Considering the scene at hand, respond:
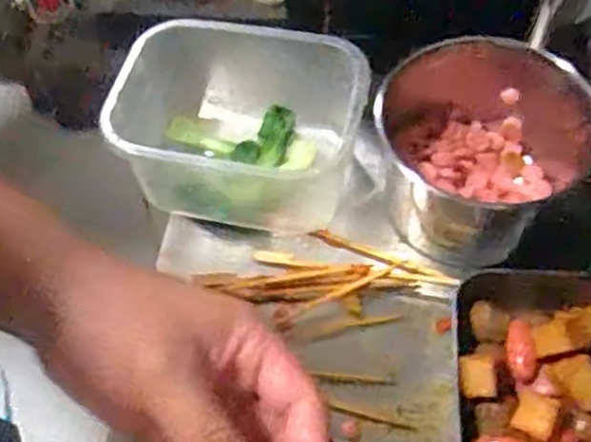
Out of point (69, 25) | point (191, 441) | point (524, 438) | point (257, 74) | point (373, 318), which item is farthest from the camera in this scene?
point (69, 25)

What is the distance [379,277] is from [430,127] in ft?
0.463

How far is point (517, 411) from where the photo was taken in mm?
510

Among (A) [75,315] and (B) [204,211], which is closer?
(A) [75,315]

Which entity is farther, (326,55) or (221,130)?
(221,130)

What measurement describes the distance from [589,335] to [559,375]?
34 millimetres

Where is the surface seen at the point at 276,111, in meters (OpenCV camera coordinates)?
(-0.016, -0.096, 0.662)

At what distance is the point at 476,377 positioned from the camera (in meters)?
0.511

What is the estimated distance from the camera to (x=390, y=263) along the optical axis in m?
0.602

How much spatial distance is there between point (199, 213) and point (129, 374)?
1.080 feet

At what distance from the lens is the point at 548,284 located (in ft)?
1.751

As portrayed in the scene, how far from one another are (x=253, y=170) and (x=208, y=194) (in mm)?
71

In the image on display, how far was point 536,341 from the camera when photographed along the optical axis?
52.7 centimetres

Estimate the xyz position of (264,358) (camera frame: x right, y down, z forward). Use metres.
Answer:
(-0.013, 0.055, 0.307)

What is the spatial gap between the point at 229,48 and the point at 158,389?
1.330 ft

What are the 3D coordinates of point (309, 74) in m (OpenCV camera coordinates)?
(0.011, -0.121, 0.623)

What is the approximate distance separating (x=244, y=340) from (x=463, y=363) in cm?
24.9

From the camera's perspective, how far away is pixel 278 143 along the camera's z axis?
660 millimetres

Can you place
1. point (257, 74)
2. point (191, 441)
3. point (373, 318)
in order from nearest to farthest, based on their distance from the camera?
point (191, 441) → point (373, 318) → point (257, 74)

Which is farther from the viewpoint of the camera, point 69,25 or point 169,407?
point 69,25

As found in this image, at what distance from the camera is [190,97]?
678 mm

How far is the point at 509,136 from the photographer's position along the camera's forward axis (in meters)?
0.650

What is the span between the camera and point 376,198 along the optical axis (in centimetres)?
72.9
